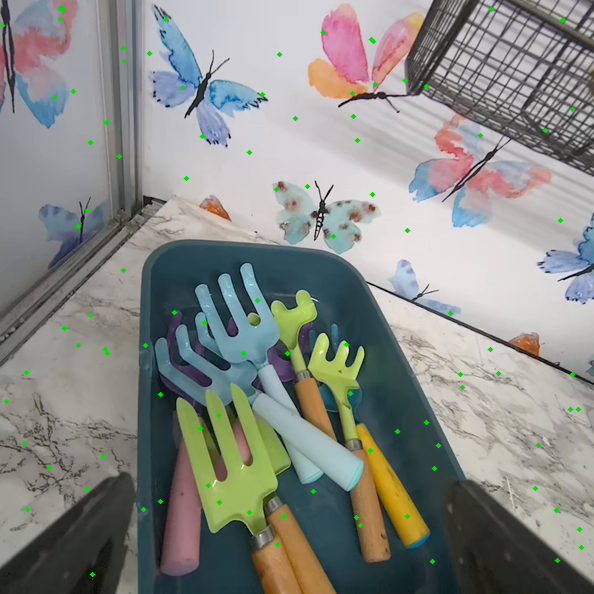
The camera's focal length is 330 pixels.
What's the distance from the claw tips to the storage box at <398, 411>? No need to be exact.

11 in

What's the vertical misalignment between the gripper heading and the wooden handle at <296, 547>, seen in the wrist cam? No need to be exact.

Down 7 in

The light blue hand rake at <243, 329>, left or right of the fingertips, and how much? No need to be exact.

Left 2 in

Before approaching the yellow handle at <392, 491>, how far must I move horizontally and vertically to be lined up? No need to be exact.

Right 4 in and down 7 in

